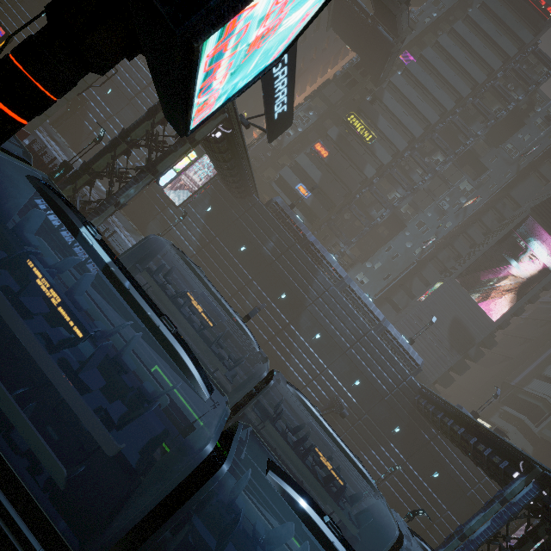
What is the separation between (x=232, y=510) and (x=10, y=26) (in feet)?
169

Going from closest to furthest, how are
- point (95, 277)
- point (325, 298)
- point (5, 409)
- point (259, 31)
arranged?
point (259, 31)
point (5, 409)
point (95, 277)
point (325, 298)

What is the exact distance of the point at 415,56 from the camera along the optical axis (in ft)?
141

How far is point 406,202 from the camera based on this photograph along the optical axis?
137 ft

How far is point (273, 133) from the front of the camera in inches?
665

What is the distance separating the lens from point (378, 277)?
135 ft

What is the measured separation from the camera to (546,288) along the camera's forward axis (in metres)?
41.8

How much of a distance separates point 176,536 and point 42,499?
349 centimetres

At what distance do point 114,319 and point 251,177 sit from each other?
17784mm

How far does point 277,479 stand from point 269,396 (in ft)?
73.2

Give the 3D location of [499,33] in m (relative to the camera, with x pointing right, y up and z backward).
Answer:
(32.36, 34.97, -39.75)

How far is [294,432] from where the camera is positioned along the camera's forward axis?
41.8 feet

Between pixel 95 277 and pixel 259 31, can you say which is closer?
pixel 259 31

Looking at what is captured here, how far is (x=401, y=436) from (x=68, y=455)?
1193 inches

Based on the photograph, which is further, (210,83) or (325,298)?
(325,298)

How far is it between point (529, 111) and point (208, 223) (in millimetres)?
51348

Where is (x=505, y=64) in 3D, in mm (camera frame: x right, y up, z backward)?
(35553, 32629, -42531)

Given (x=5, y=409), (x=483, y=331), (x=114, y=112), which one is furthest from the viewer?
(x=483, y=331)

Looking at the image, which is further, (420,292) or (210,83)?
(420,292)

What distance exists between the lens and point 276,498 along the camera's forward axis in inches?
432

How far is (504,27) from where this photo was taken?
40156 millimetres

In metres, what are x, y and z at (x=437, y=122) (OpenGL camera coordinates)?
(24.91, 23.45, -42.28)

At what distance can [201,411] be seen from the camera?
11.3 m
